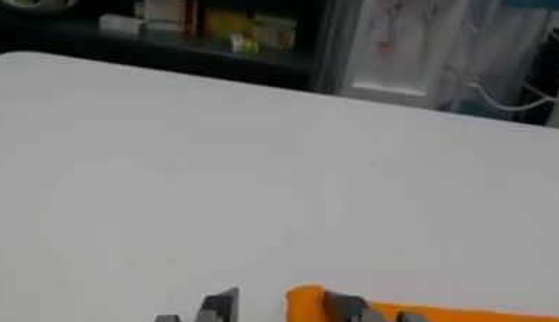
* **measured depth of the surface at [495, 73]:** 73.6 inches
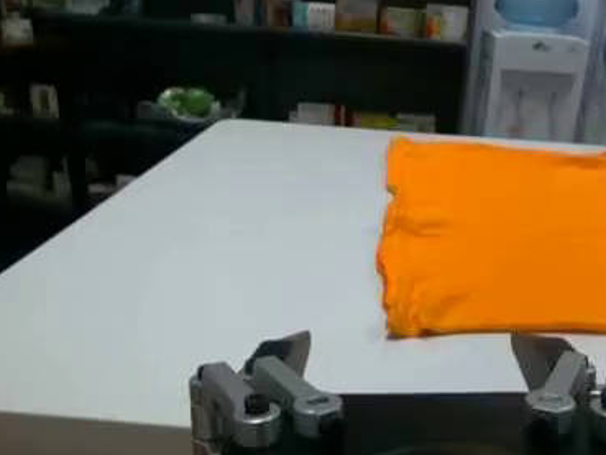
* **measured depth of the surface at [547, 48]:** 60.4 inches
